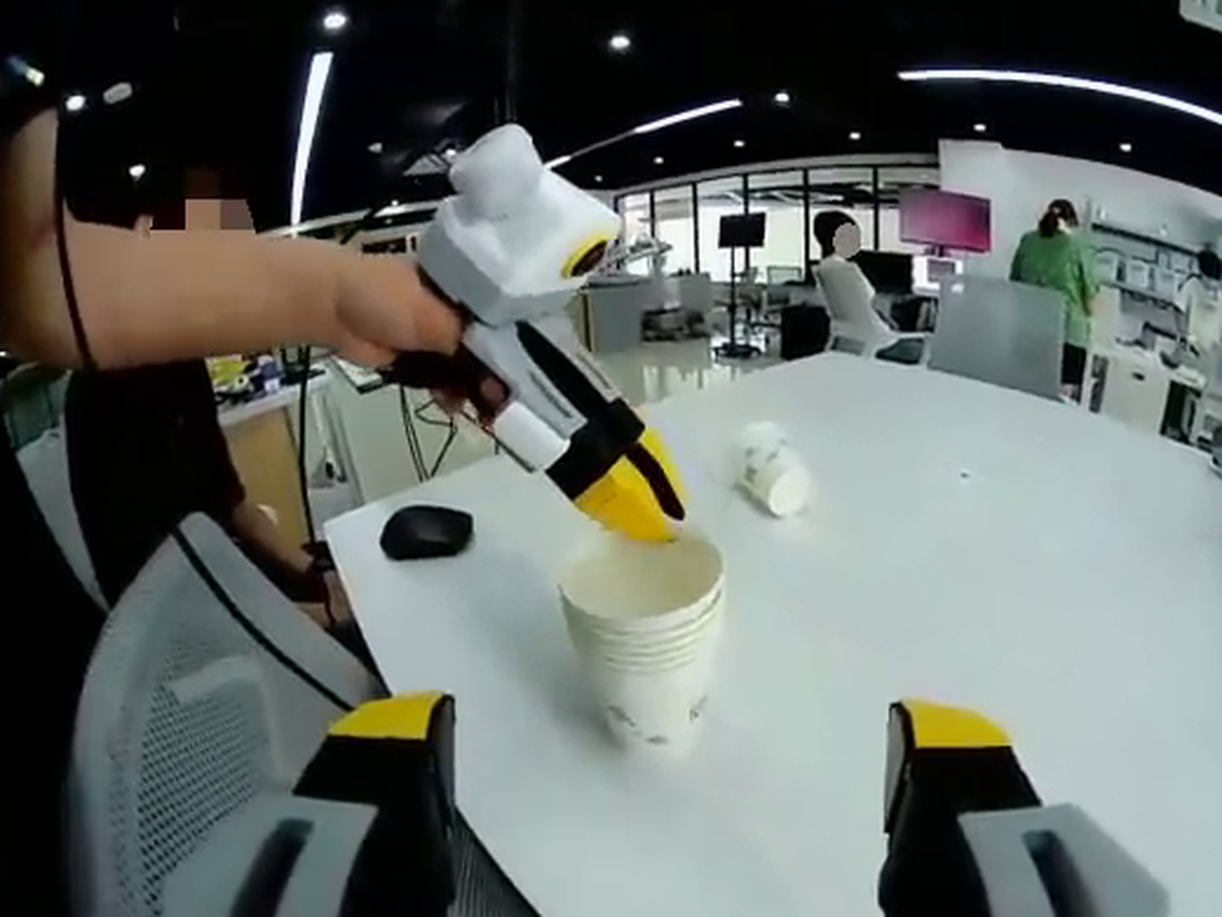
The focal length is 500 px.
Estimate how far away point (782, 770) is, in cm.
22.0
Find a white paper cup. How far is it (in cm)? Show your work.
Pixel: (608, 585)
Endpoints: (573, 644), (716, 644)
Apparent span = 716 - 573 = 143 px
Physical span: about 6.2 cm
Depth = focal length * physical span / apparent span = 500 * 6.2 / 143 = 21.7 cm
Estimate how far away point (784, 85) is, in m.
3.269
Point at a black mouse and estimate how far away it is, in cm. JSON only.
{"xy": [421, 531], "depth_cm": 42.6}
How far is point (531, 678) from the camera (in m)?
0.290
